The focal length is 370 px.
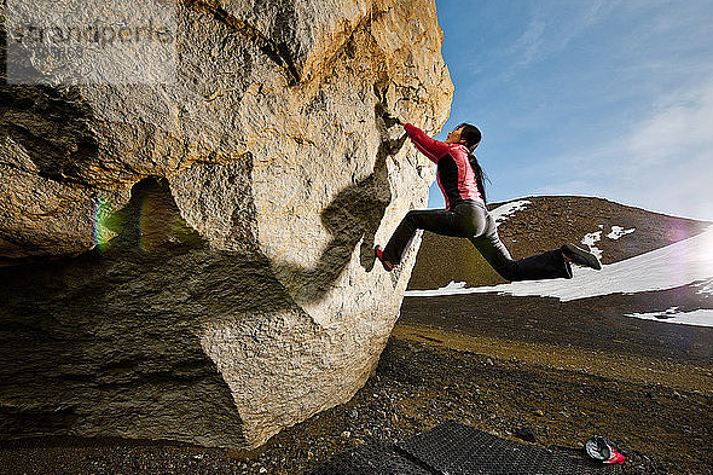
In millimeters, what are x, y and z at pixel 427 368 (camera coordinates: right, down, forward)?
(1083, 2000, 5601)

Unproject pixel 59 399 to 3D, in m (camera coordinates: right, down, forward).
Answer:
(-2.54, 1.39, 3.13)

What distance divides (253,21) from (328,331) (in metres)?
2.68

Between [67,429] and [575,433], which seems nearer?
[67,429]

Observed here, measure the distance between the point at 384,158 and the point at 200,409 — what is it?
118 inches

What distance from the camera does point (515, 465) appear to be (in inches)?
128

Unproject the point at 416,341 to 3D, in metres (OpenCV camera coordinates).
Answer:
(1.22, 2.11, 7.43)

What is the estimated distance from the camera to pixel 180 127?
2303 millimetres

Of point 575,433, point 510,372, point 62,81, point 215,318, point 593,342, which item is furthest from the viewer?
point 593,342

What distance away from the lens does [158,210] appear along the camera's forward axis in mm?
2474

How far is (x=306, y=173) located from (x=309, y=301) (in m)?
1.15

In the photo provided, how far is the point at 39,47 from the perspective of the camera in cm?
196

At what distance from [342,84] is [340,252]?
1558mm

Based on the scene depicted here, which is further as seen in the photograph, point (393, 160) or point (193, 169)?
point (393, 160)

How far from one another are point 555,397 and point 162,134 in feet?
18.4

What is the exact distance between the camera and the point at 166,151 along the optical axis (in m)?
2.30

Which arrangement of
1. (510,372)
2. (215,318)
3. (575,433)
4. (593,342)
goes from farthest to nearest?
(593,342) → (510,372) → (575,433) → (215,318)

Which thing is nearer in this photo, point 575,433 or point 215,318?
point 215,318

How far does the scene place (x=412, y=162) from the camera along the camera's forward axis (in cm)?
457

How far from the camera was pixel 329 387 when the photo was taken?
3.96 metres

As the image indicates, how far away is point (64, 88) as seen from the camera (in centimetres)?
201

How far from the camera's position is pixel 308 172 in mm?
3104

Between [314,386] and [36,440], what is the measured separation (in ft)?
8.08
